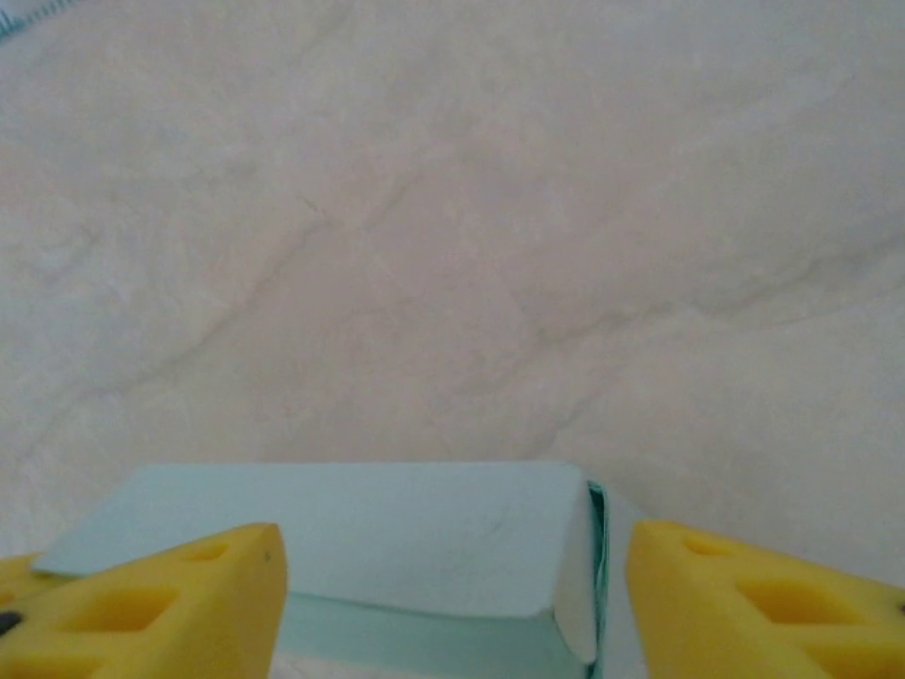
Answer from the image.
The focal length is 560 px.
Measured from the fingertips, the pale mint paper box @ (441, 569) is 25 millimeters away.
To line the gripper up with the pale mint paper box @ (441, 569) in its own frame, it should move 2 millimeters to the left and 20 millimeters down.
